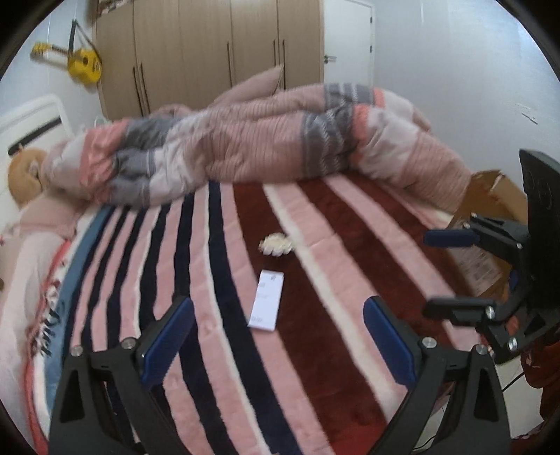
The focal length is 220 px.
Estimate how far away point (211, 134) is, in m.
0.52
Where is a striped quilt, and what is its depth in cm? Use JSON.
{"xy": [312, 386], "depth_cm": 20.7}
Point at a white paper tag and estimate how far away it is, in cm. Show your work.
Position in the image: (269, 288)
Edge pixels: (255, 297), (279, 302)
Span in the image = sqrt((279 - 255)**2 + (302 - 297)**2) = 25 px
Actual span ~ 3.4 cm
Distance from the camera = focal length * actual span / span in the image = 220 * 3.4 / 25 = 29.9 cm
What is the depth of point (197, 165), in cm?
53.4
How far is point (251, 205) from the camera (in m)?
0.47
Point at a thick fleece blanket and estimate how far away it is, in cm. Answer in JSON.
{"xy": [319, 130], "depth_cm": 44.5}
